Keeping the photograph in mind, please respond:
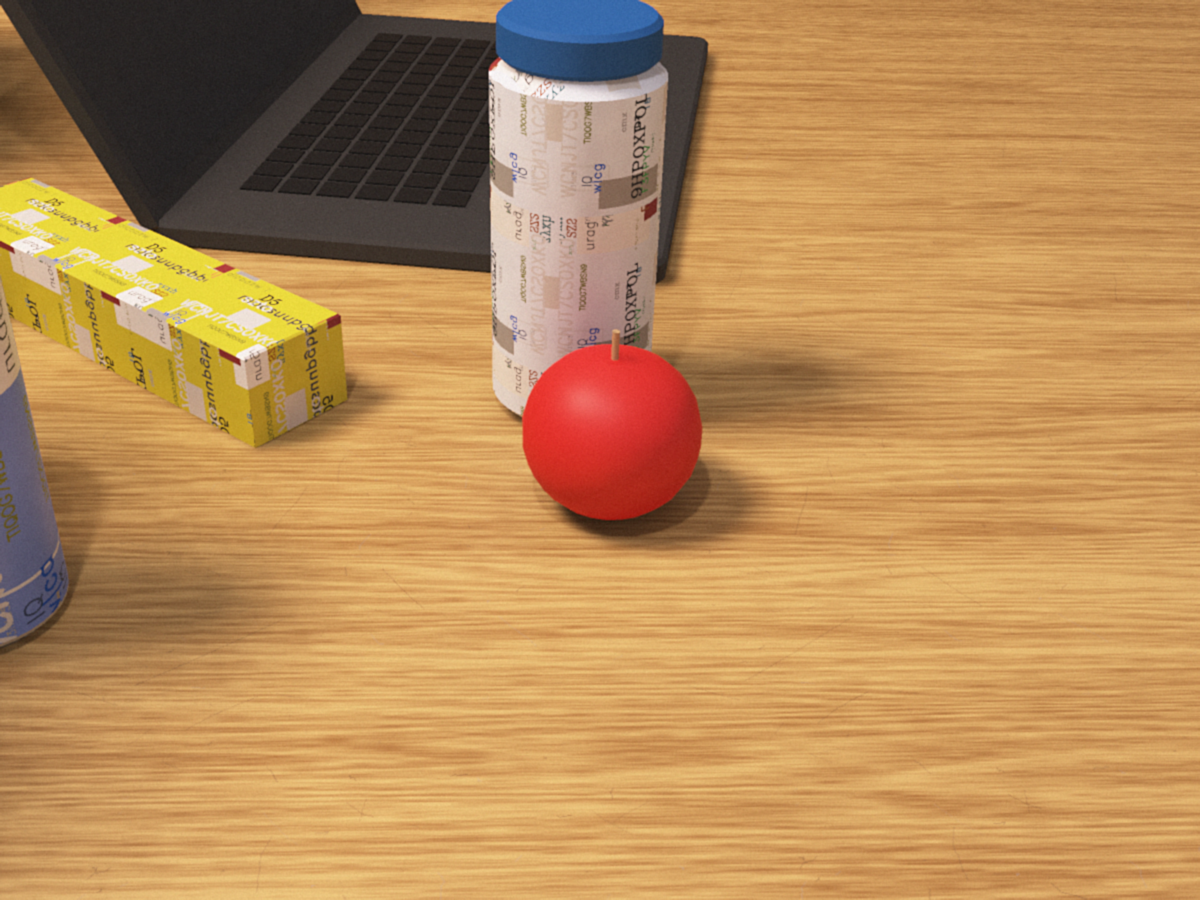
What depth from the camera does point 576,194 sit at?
1.507 feet

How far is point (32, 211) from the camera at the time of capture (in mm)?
576

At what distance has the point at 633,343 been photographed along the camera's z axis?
0.502 meters

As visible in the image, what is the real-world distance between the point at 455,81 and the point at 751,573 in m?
0.465

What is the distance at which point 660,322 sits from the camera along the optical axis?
593mm

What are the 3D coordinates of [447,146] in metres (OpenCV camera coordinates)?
(-0.080, -0.159, 0.724)

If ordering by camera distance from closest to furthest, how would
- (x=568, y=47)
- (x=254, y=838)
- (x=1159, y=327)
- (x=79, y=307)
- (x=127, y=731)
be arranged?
(x=254, y=838) < (x=127, y=731) < (x=568, y=47) < (x=79, y=307) < (x=1159, y=327)

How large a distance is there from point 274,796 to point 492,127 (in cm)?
23.3

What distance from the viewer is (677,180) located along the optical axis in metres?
0.696

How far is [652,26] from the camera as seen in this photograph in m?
0.447

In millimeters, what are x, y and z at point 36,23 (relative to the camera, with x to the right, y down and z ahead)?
(-242, -183, 592)

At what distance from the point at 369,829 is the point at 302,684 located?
0.059m

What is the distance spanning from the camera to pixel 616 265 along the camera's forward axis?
478mm

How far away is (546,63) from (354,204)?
0.240m

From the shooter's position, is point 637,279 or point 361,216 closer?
point 637,279

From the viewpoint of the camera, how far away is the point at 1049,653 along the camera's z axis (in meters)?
0.420

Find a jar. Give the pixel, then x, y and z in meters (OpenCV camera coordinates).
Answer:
[573,182], at (-0.009, -0.089, 0.457)

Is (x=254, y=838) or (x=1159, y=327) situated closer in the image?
(x=254, y=838)
